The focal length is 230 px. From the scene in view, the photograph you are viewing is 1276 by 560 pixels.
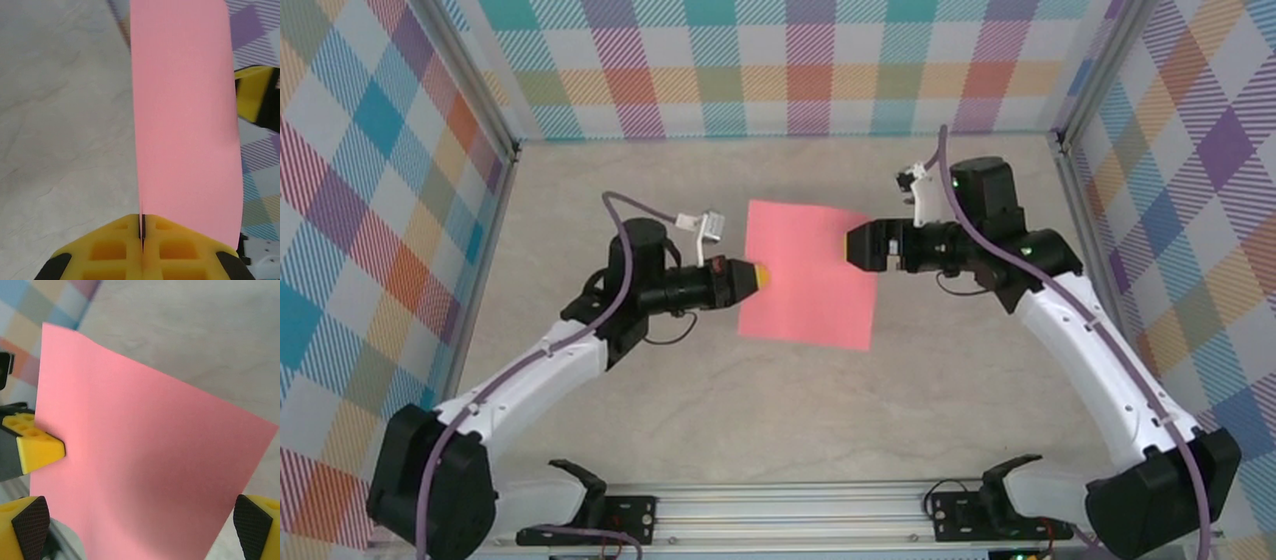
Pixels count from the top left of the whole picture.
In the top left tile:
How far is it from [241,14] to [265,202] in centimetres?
55.4

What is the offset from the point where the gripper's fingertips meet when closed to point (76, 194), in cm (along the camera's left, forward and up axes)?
(9.8, 25.7, -4.8)

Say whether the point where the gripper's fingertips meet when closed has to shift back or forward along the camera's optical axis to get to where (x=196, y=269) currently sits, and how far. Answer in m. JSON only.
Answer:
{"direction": "back", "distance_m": 0.036}

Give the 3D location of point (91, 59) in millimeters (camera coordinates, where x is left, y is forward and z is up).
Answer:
(107, 509, 178)

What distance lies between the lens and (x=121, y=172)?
0.458m

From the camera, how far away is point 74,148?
377mm

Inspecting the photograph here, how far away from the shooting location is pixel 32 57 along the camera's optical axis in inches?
14.69

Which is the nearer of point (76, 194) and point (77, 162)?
point (76, 194)

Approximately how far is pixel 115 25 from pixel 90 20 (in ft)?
0.420

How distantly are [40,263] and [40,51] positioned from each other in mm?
327

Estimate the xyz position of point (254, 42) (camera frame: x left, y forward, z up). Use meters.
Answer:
(-0.312, 0.618, 0.266)

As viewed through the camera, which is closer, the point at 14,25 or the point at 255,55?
the point at 14,25

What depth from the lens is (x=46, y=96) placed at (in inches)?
14.44

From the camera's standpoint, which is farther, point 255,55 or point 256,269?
point 255,55

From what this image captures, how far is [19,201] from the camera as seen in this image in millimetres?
276

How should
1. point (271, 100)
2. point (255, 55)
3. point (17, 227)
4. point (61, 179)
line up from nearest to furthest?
point (271, 100), point (17, 227), point (61, 179), point (255, 55)

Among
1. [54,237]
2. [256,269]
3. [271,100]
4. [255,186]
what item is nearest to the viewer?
[271,100]

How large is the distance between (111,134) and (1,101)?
0.702 feet

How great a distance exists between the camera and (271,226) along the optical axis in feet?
2.344

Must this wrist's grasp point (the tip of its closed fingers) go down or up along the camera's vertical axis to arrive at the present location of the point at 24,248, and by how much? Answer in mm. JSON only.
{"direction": "down", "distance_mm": 91}

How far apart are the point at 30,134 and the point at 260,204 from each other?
2.274 ft

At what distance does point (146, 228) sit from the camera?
76mm

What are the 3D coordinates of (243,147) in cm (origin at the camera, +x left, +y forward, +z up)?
(-31.4, 69.6, -2.2)

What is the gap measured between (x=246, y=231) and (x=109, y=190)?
580 millimetres

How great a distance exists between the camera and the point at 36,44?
0.390m

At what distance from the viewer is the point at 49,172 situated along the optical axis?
12.82 inches

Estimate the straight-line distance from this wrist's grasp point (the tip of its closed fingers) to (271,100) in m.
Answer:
0.206
